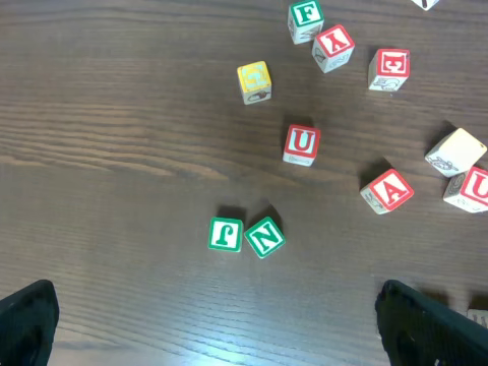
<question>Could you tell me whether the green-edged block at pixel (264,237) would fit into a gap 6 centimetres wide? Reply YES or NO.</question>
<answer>YES</answer>
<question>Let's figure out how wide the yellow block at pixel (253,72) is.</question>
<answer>2.9 centimetres</answer>
